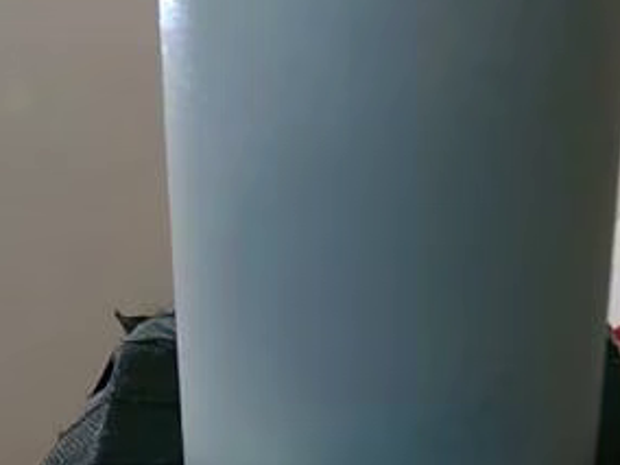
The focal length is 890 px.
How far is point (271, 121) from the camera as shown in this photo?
5.7cm

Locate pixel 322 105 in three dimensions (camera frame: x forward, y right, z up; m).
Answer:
(0.056, 0.001, 0.008)

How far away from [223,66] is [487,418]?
3.0 centimetres

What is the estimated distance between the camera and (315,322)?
0.059 meters

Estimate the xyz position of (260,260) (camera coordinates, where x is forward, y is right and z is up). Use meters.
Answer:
(0.059, -0.003, -0.002)

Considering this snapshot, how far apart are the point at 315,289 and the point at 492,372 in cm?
1.3

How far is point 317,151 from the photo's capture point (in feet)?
0.187

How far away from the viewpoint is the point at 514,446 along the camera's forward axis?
0.206 feet

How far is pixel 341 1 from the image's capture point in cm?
5.5

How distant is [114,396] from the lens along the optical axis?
0.070 m

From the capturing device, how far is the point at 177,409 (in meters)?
0.067

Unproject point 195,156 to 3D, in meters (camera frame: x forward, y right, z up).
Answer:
(0.061, -0.008, 0.005)

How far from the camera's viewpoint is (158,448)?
0.063m

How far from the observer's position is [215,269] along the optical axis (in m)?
0.061
